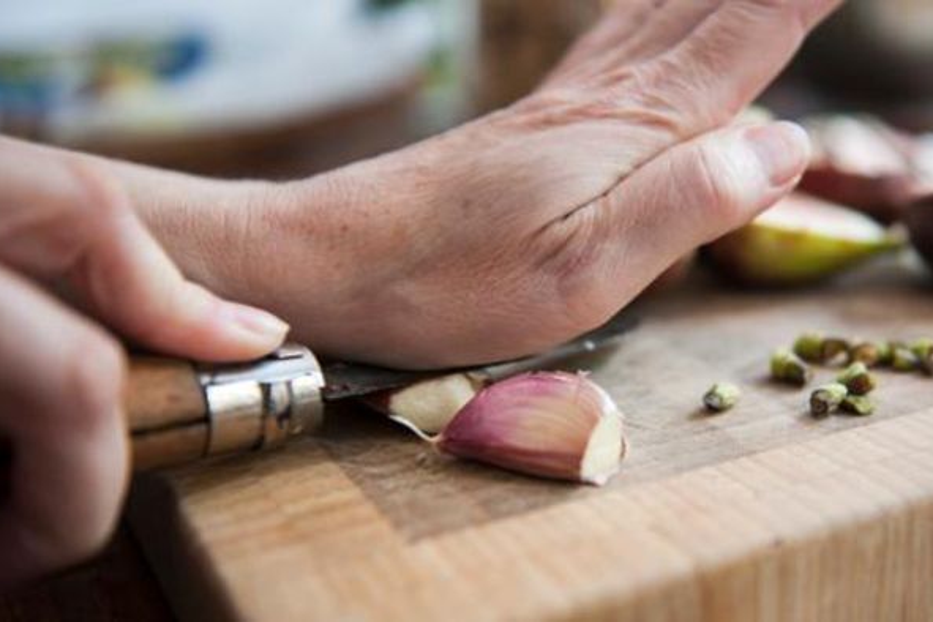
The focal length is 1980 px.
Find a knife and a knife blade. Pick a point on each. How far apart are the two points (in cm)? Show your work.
Knife: pixel (281, 395), depth: about 38.1 cm
Knife blade: pixel (397, 379), depth: about 41.4 cm
Gap across the image: about 1.9 cm
Depth gap = 41.4 - 38.1 = 3.3 cm
Total distance = sqrt(gap across the image^2 + depth gap^2) = sqrt(1.9^2 + 3.3^2) = 3.8 cm
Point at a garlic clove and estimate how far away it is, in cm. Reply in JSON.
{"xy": [540, 428], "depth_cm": 38.8}
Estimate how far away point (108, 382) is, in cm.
33.8
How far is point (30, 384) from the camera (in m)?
0.334
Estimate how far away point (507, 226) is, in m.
0.412
